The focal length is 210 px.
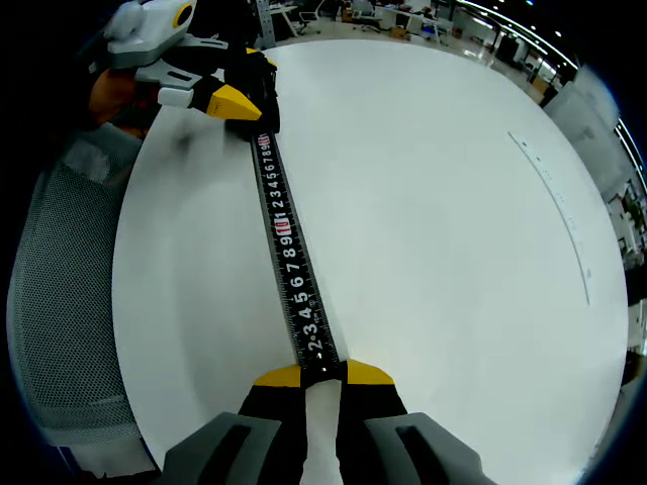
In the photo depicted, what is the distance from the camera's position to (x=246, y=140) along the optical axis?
7.42 inches

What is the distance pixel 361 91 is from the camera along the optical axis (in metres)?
0.220

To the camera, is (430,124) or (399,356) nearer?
(399,356)

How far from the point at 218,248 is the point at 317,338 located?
103mm

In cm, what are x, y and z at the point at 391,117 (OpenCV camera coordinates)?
(7.5, -15.9, 20.0)

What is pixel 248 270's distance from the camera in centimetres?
14.6

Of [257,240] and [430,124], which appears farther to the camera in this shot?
[430,124]

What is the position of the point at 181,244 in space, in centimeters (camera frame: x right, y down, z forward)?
(-12.4, -1.1, 15.3)

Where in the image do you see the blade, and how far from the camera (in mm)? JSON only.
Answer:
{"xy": [287, 243], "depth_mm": 129}

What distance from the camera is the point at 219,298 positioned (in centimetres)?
13.9

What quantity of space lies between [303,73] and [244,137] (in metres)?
0.176

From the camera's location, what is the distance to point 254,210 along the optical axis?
0.161 metres

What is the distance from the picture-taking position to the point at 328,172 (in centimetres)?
17.2

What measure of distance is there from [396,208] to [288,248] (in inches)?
3.59

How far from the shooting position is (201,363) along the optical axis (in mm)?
124

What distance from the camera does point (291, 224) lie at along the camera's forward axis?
13.3cm

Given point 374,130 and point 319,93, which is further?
point 319,93
